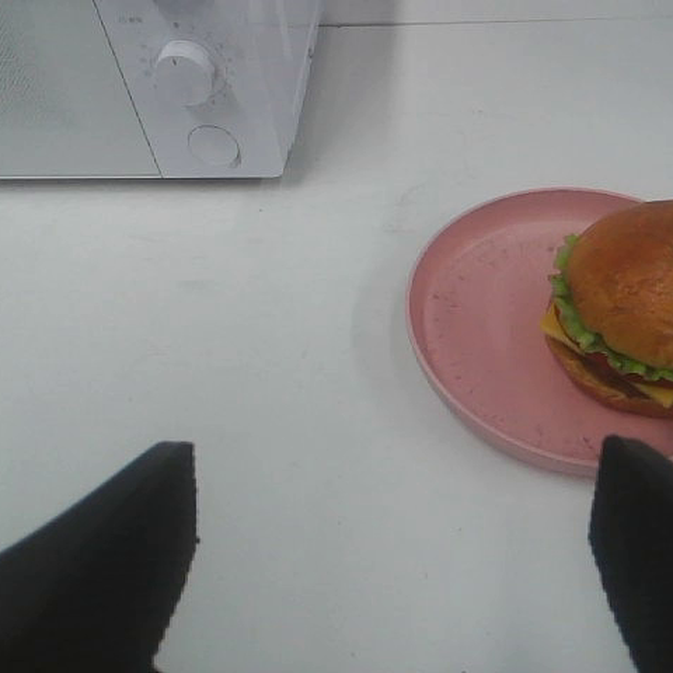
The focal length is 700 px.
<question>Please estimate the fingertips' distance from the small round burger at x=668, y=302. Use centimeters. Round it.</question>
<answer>Something like 25 centimeters.</answer>
